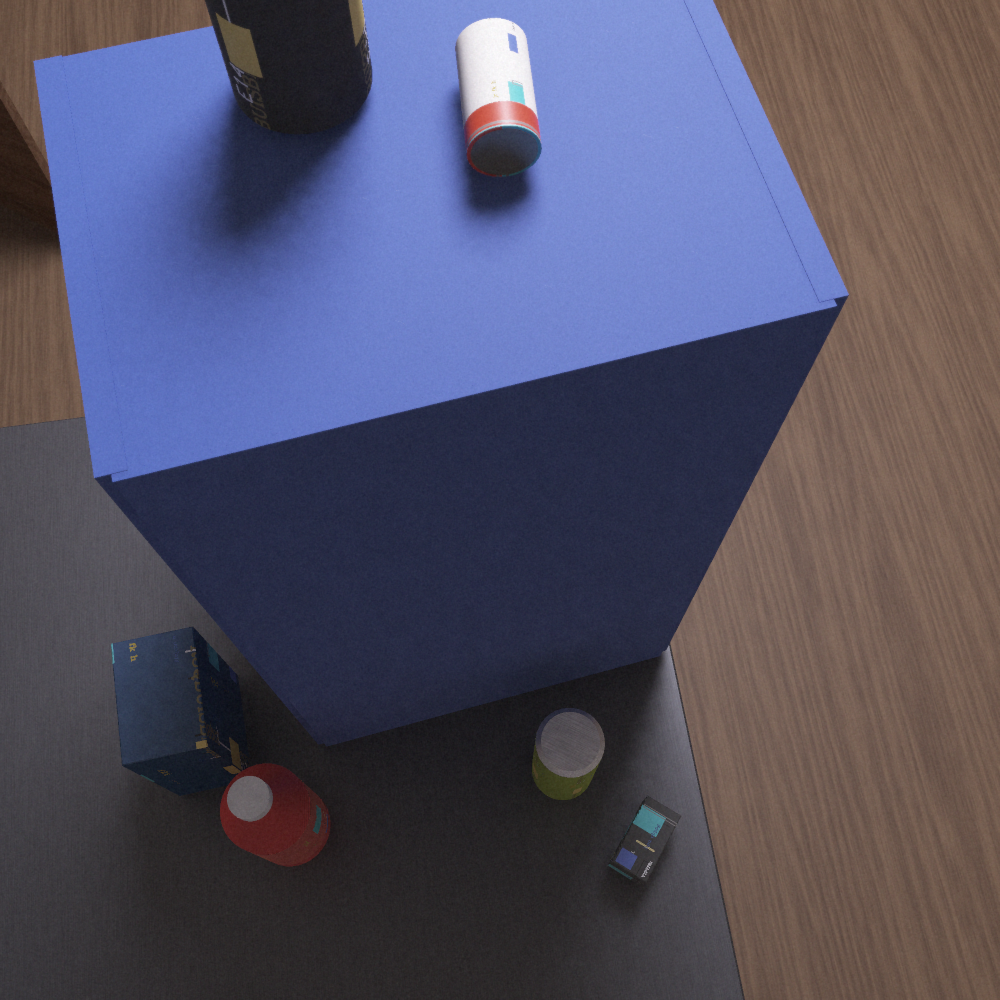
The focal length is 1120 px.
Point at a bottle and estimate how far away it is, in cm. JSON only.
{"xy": [274, 815], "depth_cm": 81.3}
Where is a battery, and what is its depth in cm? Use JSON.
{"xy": [497, 98], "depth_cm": 47.8}
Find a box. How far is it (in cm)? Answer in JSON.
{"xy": [179, 712], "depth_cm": 83.4}
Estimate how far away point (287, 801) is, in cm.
82.4
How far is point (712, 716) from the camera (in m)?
1.601
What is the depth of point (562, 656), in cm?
91.5
